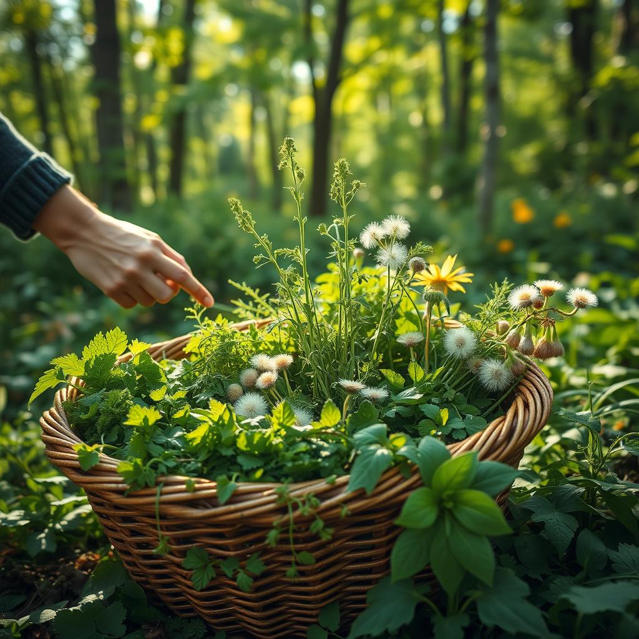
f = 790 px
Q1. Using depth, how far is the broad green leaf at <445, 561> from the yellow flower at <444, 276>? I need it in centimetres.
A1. 27.5cm

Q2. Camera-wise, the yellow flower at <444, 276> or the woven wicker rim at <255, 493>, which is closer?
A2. the woven wicker rim

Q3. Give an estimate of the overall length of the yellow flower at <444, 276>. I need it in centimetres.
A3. 5.8cm

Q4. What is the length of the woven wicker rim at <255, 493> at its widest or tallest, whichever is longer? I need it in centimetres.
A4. 40.1cm

